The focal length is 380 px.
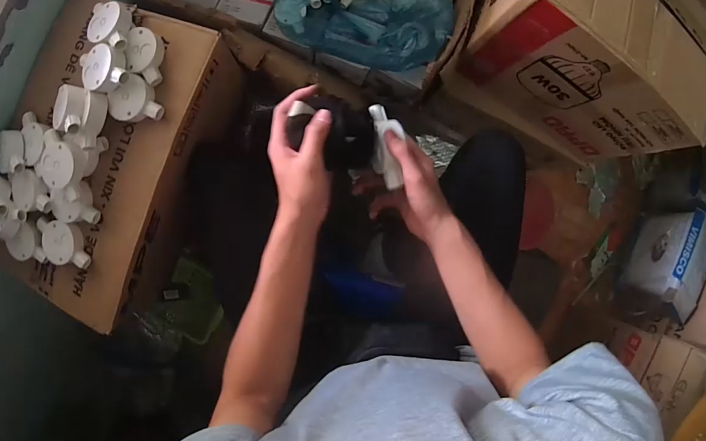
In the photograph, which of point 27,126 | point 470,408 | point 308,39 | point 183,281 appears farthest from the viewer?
point 183,281

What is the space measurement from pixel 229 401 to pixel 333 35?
69.8cm

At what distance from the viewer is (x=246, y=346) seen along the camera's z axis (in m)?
0.42

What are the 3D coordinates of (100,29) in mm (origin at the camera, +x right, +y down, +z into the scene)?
(-337, -255, 378)

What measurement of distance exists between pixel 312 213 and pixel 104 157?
318 millimetres

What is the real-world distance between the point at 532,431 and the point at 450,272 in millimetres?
250

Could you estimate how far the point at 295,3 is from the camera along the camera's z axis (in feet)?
2.18

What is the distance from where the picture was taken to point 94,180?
0.45 m

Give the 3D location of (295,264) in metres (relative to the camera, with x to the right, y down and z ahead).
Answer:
(-0.066, 0.051, 0.435)

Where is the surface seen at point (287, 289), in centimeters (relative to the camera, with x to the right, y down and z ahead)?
(-7.6, 8.2, 43.5)

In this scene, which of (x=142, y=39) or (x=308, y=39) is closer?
(x=142, y=39)

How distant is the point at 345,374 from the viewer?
40.8cm

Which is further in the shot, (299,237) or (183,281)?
(183,281)

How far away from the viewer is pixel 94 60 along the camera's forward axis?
384 mm

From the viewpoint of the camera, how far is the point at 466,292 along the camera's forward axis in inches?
17.75

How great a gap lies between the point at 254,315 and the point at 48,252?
1.091ft

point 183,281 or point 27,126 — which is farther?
point 183,281

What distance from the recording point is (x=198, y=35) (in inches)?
17.17

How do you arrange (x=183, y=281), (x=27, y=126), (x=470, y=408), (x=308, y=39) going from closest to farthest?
(x=470, y=408) → (x=27, y=126) → (x=308, y=39) → (x=183, y=281)

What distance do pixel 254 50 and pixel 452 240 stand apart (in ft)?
1.59

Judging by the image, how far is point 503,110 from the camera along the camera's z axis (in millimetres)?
758

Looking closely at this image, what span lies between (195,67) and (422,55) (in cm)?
47.1

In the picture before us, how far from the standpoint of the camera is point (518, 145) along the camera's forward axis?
1.957 ft
